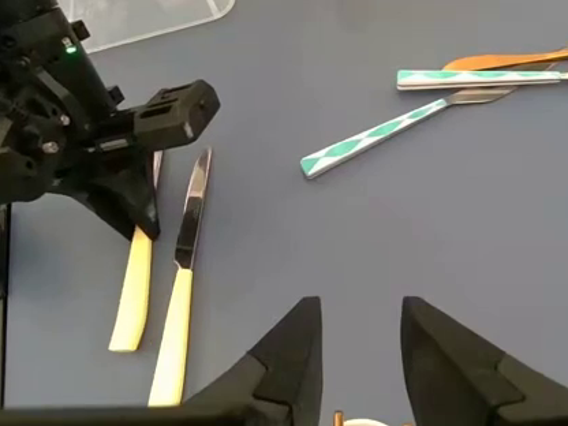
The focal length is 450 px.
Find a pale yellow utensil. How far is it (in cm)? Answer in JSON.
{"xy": [131, 314], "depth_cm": 31.3}
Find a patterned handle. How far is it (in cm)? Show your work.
Position in the image: (335, 154)
Opposite edges: (304, 170), (444, 100)
Size in the image = √((444 - 304)² + (170 - 100)²) = 157 px
Actual size ≈ 11.9 cm
Distance from the camera = focal length · actual size / size in the image = 450 · 11.9 / 157 = 34.1 cm
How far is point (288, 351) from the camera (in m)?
0.074
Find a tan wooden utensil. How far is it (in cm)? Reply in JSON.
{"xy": [484, 62], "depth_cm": 34.7}
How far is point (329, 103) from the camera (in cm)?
36.1
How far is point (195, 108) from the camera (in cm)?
26.3
